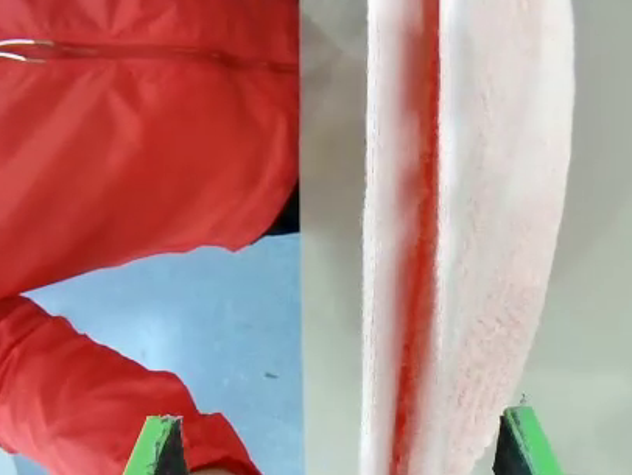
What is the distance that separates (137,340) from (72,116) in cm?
188.9

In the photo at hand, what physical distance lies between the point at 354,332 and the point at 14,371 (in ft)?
1.191

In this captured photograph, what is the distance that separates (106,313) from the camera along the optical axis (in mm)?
2263

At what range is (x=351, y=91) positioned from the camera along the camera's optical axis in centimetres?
59.7

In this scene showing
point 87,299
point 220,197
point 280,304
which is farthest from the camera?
point 87,299

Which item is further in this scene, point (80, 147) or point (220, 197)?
point (220, 197)

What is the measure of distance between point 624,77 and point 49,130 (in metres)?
0.497

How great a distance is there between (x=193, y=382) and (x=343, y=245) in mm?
1581

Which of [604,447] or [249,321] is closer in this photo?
[604,447]

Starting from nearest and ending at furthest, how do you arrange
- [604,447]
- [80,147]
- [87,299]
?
[80,147] → [604,447] → [87,299]

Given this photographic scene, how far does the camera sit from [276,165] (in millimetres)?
644

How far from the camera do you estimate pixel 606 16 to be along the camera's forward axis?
1.472ft

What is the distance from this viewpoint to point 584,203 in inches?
18.93

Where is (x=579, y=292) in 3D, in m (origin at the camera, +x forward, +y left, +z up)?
(0.491, -0.248, -0.049)

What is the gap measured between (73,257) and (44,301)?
2350 mm

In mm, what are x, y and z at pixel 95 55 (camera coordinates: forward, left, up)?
(436, 186, 154)

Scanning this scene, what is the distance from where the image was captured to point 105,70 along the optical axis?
44.4cm

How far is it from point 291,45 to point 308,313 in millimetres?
315

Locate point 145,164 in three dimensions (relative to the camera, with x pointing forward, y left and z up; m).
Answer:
(0.495, 0.154, 0.067)

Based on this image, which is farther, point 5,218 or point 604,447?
point 604,447

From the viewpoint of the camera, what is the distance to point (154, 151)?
0.497 metres

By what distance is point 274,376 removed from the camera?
5.976 feet

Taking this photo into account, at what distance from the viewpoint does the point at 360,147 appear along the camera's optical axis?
59.7 centimetres
